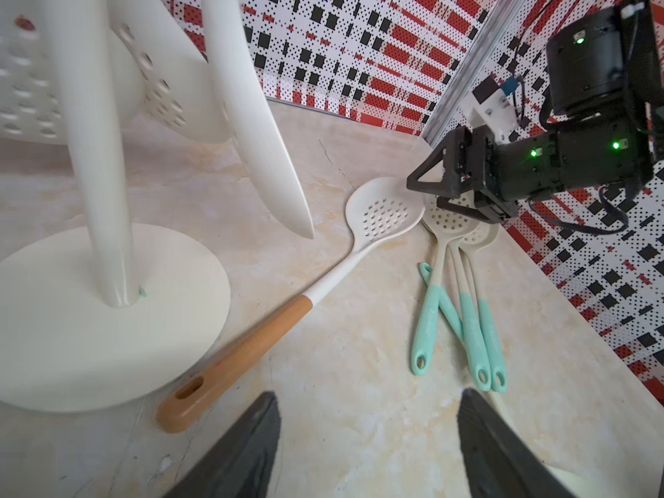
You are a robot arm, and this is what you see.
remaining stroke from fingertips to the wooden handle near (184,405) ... 4.7 centimeters
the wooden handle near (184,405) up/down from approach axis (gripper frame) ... down: 6.7 centimeters
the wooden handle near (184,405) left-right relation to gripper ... left
